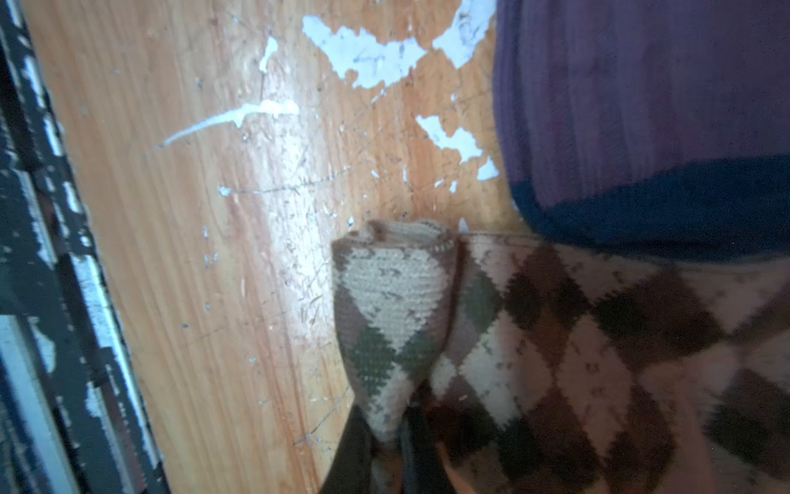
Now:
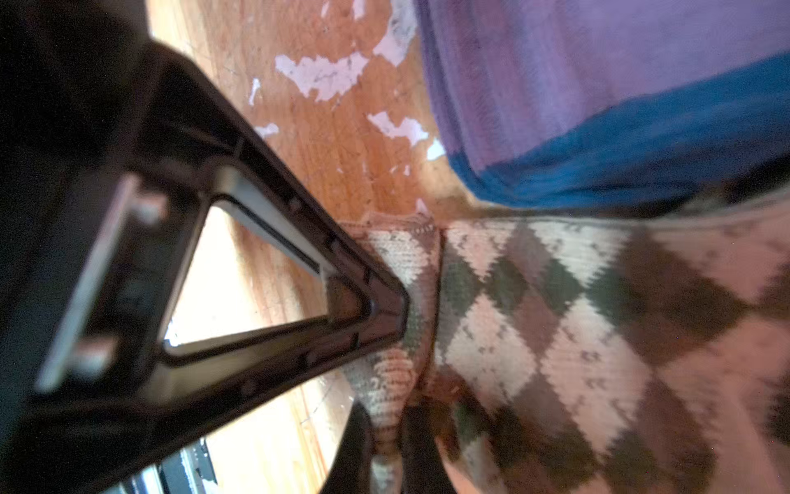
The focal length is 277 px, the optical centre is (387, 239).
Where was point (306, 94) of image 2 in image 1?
[342, 74]
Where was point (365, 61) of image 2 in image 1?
[422, 52]
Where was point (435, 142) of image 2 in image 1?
[488, 162]
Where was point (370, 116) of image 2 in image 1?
[419, 119]
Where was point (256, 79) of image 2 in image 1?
[272, 38]
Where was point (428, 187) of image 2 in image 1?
[474, 208]
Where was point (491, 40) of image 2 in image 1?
[581, 71]
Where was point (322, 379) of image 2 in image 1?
[326, 399]
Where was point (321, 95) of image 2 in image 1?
[361, 80]
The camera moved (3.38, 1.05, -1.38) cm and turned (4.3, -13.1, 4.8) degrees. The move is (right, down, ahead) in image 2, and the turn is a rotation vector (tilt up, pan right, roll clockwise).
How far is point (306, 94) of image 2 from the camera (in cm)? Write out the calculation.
In image 1: (342, 74)
Lens distortion: small, but non-square pixels can throw off triangulation
Depth ≈ 10.8 cm
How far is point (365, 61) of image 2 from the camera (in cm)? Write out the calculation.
In image 1: (422, 52)
Lens distortion: small, but non-square pixels can throw off triangulation
Depth ≈ 9.9 cm
